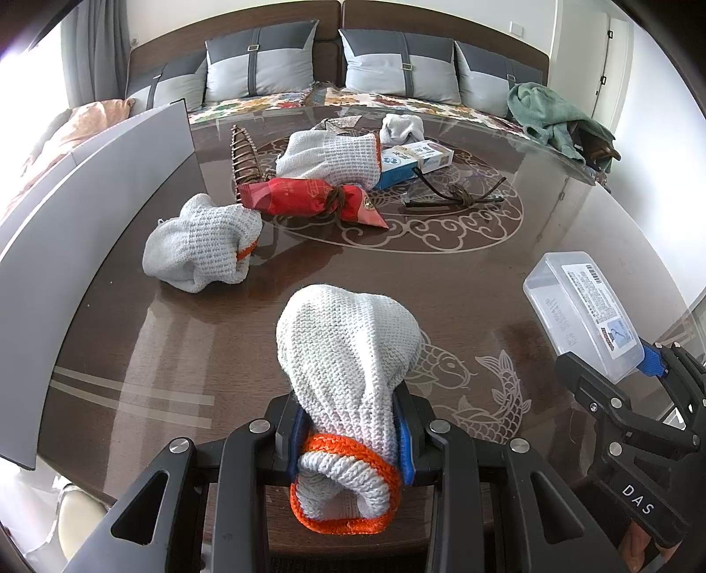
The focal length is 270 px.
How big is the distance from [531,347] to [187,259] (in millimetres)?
233

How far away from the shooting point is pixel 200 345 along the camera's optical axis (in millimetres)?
151

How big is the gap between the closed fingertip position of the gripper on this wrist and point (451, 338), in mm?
74

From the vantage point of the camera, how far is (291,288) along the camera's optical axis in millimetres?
179

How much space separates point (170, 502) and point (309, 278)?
158 millimetres

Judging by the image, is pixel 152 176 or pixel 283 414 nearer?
pixel 283 414

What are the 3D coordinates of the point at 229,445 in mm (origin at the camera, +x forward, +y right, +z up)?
(67, -34, -41)

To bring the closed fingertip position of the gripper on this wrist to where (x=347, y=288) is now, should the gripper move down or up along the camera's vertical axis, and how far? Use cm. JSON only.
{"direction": "up", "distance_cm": 4.7}

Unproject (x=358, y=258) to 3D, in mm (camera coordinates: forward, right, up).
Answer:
(198, 10, 36)

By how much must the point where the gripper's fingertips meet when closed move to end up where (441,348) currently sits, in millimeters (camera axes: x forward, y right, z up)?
(25, 58, 9)

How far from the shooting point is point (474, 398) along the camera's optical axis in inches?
5.36

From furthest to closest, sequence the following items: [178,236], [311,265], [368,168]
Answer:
[368,168], [311,265], [178,236]

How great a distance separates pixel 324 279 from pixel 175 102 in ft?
1.236

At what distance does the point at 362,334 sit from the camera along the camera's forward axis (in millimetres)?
94

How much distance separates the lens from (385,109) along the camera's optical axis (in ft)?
1.646

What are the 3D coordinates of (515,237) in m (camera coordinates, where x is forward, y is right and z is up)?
(0.226, 0.169, 0.068)

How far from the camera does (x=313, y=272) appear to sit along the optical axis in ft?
0.617

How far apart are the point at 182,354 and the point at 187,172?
0.290 meters

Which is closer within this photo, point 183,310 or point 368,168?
point 183,310

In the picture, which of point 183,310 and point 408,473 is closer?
point 408,473

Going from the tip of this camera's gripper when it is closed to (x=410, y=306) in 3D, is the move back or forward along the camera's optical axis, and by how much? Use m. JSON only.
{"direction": "forward", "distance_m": 0.043}

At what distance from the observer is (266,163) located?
0.977ft

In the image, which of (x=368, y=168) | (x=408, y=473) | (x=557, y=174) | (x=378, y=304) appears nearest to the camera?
(x=408, y=473)

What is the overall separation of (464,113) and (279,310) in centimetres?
124.6

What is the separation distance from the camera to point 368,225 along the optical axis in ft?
0.728

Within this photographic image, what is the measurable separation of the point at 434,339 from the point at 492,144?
496 millimetres

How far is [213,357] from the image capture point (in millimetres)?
147
